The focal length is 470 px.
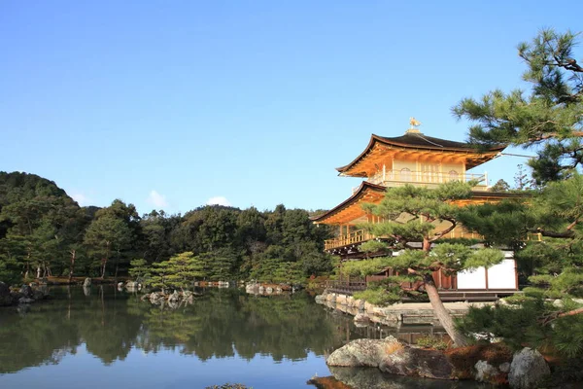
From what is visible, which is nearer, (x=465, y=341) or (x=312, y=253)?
(x=465, y=341)

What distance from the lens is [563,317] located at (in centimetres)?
457

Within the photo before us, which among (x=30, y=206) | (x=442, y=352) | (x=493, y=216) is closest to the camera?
(x=493, y=216)

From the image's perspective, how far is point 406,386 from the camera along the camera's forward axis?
746 cm

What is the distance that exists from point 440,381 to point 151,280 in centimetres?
2066

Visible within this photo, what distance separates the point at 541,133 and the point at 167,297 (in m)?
21.7

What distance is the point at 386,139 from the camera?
60.8ft

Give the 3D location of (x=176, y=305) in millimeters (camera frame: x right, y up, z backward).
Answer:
(-5134, -4961, -21094)

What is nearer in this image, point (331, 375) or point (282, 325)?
point (331, 375)

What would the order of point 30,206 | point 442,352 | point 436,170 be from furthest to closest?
point 30,206, point 436,170, point 442,352

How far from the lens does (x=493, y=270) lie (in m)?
16.4

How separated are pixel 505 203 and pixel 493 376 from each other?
3178mm

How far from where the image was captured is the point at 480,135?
548 centimetres

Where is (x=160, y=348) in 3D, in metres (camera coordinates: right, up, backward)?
(-3.08, -3.63, -11.15)

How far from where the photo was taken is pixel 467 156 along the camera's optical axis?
19125mm

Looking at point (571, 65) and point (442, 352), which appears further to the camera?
point (442, 352)

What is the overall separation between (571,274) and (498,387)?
2.16 m

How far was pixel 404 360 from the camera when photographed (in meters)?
8.14

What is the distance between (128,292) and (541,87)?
91.8 feet

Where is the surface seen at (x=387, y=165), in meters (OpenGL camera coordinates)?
(4.07, 1.22, -20.14)

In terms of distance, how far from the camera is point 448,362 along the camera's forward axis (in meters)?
7.93

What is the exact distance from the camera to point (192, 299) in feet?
79.0

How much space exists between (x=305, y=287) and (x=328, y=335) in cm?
2168
